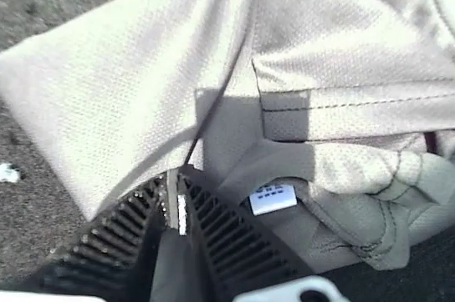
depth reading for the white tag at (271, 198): 0.13 m
